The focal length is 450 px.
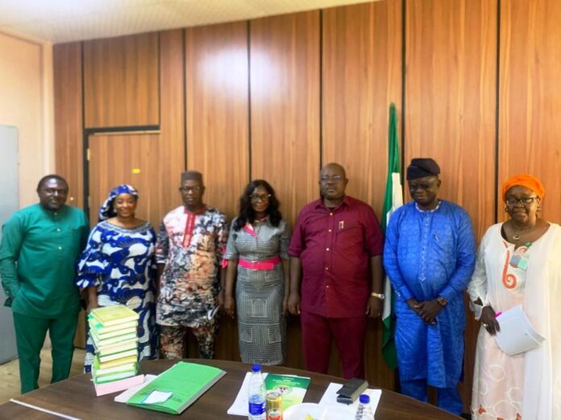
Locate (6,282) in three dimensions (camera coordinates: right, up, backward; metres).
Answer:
(-1.93, -0.51, -3.17)

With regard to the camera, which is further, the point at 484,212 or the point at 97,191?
the point at 97,191

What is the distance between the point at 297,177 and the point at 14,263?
7.11 ft

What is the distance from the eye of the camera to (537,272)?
2262 mm

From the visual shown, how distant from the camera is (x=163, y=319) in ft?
10.7

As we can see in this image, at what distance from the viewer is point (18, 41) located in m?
4.20

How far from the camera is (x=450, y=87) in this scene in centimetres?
313

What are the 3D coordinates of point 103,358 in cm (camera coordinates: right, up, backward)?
(-74, -62, -188)

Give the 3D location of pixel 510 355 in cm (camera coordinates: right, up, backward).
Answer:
(122, -77, -239)

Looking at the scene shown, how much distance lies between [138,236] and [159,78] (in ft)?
5.12

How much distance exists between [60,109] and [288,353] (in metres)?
3.18

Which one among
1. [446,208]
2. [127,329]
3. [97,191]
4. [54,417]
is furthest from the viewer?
[97,191]

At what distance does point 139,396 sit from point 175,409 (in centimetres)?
21

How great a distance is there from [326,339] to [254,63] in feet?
7.34

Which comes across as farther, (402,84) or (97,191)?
(97,191)

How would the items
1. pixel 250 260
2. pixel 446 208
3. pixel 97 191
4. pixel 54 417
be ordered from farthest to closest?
pixel 97 191 → pixel 250 260 → pixel 446 208 → pixel 54 417

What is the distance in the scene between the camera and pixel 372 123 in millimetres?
3346

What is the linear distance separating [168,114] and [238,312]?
74.1 inches

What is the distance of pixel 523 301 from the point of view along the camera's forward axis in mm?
2342

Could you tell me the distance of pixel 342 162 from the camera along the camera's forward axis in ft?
11.3

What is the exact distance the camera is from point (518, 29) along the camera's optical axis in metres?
2.95

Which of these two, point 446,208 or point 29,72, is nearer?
point 446,208

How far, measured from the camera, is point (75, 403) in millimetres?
1756
